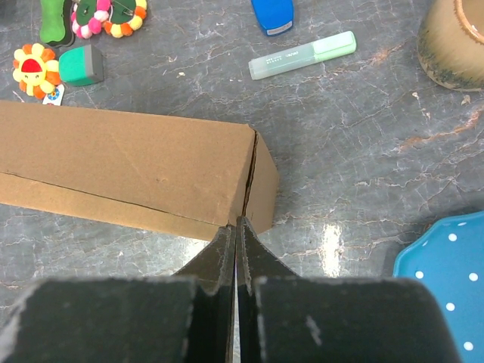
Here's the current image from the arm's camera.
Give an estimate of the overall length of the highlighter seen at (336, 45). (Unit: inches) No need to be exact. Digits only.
5
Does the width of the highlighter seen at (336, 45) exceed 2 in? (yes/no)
No
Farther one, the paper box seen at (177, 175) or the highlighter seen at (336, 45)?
highlighter
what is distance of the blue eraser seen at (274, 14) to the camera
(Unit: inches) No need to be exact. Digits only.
13
